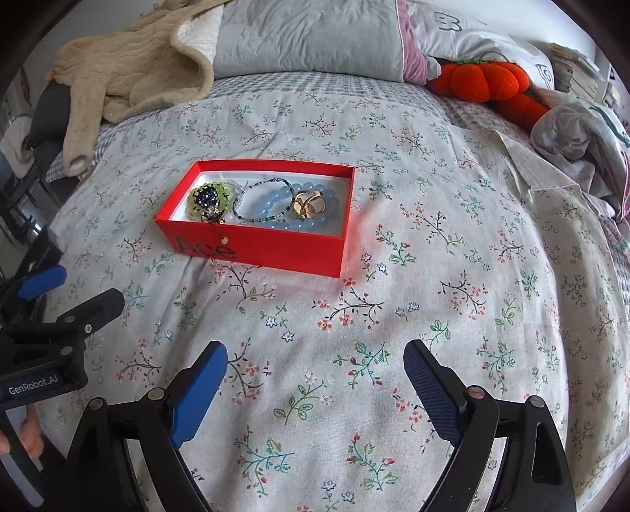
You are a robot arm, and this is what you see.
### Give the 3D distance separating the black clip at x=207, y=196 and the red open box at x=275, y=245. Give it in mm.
94

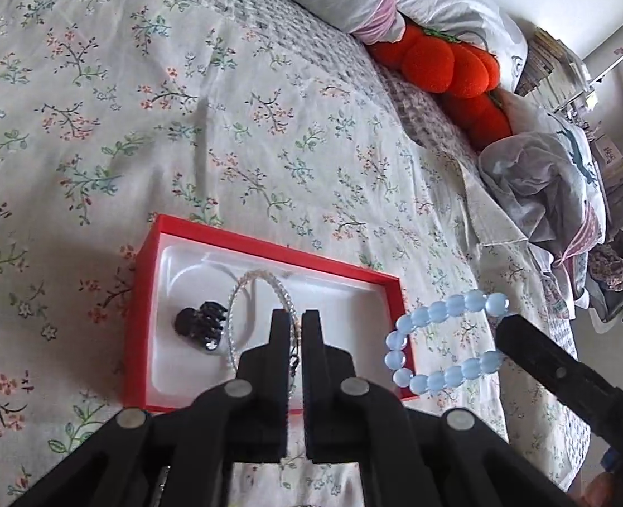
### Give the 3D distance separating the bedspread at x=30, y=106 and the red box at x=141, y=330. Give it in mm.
204

